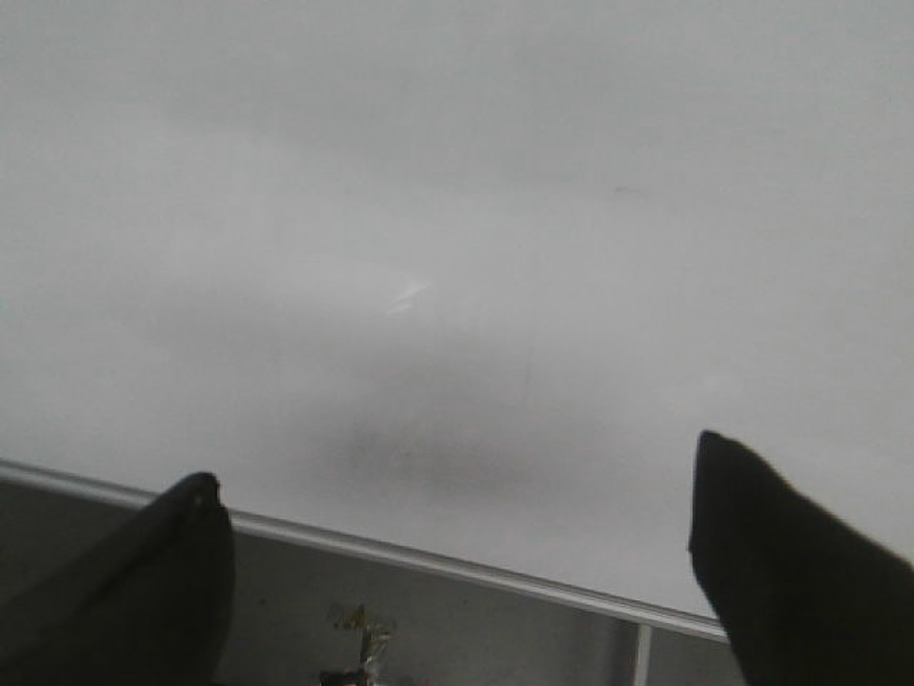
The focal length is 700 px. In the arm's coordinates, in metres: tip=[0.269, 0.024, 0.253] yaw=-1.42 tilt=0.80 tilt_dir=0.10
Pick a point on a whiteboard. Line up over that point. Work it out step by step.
Whiteboard: at (423, 270)
Spot straight below the gripper: (435, 646)
Offset right in the picture ≈ -0.010 m
Offset up in the picture ≈ 0.127 m
Picture right, in the arm's axes = (cos(yaw), sin(yaw)) = (cos(-1.42), sin(-1.42)) = (0.150, -0.989)
Picture up, in the arm's axes = (-sin(yaw), cos(yaw)) = (0.989, 0.150)
Move = offset right * picture right + offset up * picture up = -0.010 * (0.150, -0.989) + 0.127 * (0.989, 0.150) = (0.124, 0.029) m
Goal = tip + move = (0.269, 0.024) + (0.124, 0.029) = (0.393, 0.053) m
Length of the move = sqrt(0.124^2 + 0.029^2) = 0.127 m
Already lined up (within 0.02 m)? 0.127 >= 0.02, so no
